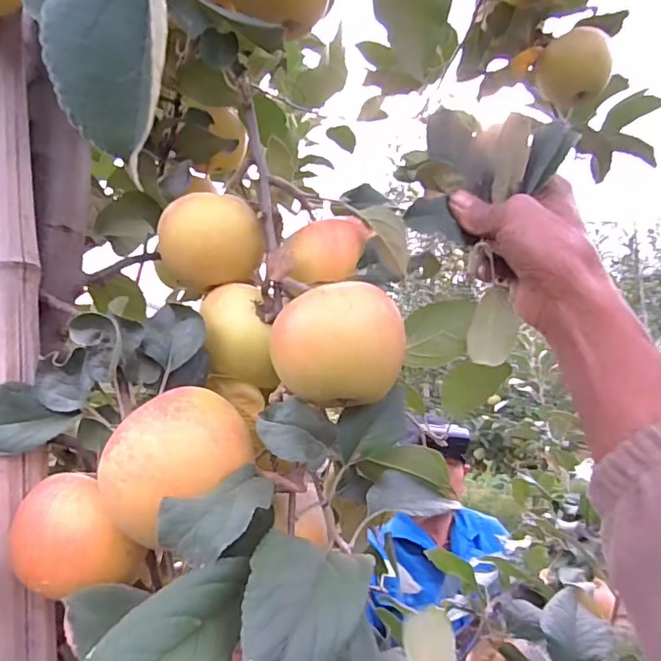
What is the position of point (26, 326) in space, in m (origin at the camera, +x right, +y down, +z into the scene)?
(-0.188, -0.003, 0.329)

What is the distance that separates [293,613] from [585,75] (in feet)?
1.641

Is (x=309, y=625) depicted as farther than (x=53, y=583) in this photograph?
No

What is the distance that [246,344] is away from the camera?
0.340 metres

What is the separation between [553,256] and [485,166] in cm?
9.0

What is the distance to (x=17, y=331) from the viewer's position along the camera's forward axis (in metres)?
0.324

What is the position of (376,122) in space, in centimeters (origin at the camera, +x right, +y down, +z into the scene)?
(6.5, -29.2, 74.7)

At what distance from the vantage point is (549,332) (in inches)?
12.57

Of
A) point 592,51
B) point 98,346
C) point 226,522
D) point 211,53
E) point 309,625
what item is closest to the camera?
point 309,625

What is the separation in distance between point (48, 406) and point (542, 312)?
0.978 ft

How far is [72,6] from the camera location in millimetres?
137

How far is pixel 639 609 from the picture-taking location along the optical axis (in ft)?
0.844

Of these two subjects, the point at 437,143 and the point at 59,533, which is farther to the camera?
the point at 437,143

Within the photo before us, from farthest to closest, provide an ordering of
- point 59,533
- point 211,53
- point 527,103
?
point 527,103 > point 211,53 > point 59,533

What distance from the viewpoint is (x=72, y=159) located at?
1.243 ft

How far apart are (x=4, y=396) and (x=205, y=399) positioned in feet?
0.399

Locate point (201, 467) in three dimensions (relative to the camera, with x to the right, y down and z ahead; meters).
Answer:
(-0.064, 0.067, 0.262)

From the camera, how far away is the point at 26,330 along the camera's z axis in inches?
12.93

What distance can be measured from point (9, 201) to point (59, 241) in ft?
0.159

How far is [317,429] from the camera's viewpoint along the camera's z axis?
0.297 meters

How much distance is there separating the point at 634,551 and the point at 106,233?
417mm

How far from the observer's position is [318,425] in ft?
0.974

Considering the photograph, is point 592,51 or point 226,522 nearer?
point 226,522
